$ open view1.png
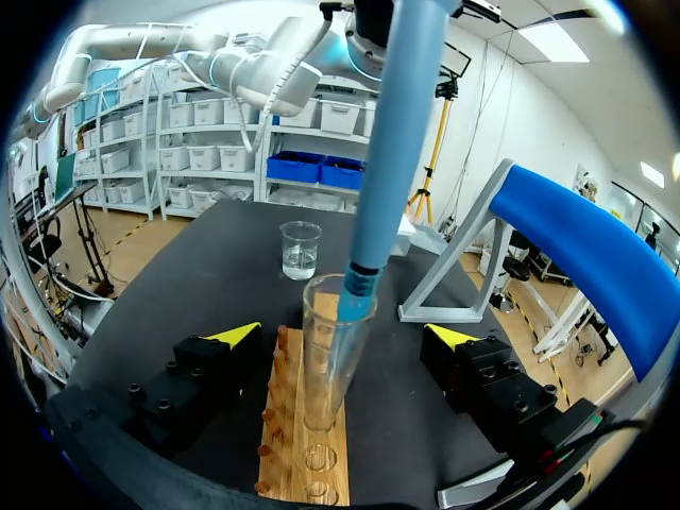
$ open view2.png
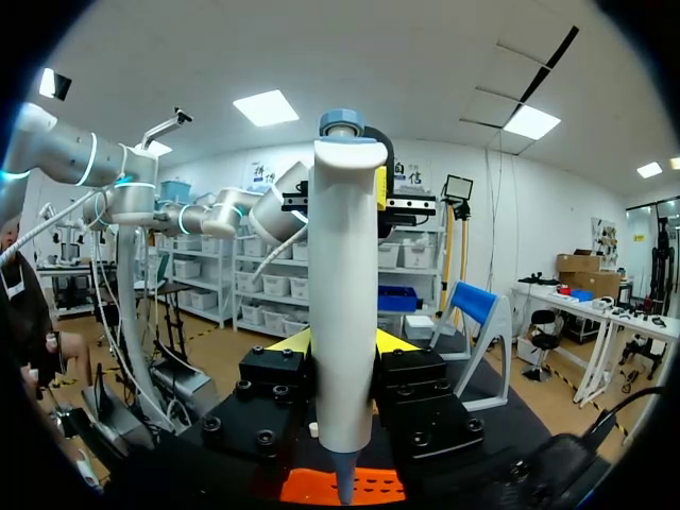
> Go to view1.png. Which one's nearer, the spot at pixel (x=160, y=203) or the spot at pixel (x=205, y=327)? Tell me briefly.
The spot at pixel (x=205, y=327) is the nearer one.
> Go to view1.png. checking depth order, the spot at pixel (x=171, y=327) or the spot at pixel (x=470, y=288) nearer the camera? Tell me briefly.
The spot at pixel (x=171, y=327) is nearer.
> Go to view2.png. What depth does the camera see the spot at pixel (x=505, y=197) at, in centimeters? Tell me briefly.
About 243.7cm from the camera.
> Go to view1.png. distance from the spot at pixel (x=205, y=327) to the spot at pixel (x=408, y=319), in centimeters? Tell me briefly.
Around 29.8cm, point to point.
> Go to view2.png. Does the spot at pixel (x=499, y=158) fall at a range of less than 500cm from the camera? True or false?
True.
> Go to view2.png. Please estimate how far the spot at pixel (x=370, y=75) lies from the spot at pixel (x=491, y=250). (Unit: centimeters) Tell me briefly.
About 245.0cm apart.
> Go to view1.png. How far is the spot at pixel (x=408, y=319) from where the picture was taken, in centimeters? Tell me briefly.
About 32.5cm from the camera.
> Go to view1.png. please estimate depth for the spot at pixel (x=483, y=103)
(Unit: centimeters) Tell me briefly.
Depth: 174.9cm.
